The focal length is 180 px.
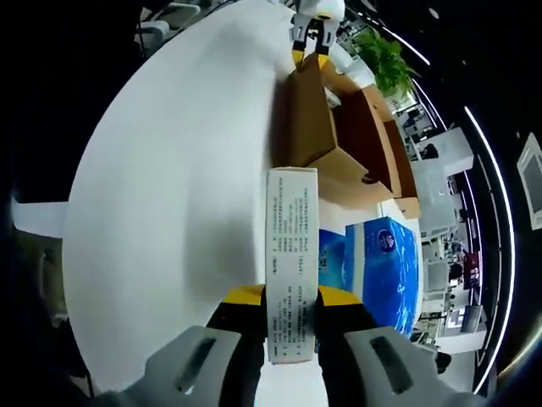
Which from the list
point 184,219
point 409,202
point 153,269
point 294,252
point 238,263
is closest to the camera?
point 294,252

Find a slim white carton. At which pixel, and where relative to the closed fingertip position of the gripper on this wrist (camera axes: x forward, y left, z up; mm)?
(292, 254), offset (-34, 6, 29)

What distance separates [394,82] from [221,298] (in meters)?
0.940

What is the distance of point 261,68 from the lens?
10.95 inches

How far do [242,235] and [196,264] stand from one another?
2.27 inches

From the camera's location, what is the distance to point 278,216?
97mm

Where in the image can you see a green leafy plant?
(385,59)

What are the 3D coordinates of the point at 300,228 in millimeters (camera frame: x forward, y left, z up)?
(96, -10, -12)

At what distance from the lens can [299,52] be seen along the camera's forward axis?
25.4cm

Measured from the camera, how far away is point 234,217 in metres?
0.180

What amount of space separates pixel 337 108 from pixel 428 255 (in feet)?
8.570

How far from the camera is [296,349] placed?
8.3 centimetres

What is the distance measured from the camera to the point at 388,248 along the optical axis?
0.408 ft

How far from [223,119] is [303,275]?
0.202 meters

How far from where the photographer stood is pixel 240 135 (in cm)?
21.1

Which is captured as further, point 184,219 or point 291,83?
point 291,83

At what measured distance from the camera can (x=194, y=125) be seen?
0.174 meters

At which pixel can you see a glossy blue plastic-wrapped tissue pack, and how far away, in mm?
[381,271], 122 mm

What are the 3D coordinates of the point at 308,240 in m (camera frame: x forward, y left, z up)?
(0.096, -0.014, -0.018)

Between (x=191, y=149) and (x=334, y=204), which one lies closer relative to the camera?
(x=191, y=149)
